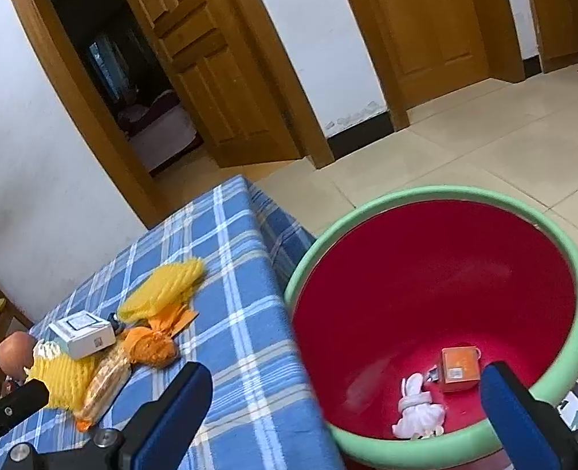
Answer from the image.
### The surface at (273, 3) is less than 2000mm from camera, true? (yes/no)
Yes

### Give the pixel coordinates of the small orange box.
(459, 367)

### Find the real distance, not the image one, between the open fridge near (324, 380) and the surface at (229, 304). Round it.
I don't see the open fridge anywhere in the frame.

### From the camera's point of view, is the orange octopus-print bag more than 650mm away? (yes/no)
The camera can't see the orange octopus-print bag from here.

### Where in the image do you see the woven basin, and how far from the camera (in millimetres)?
I don't see a woven basin.

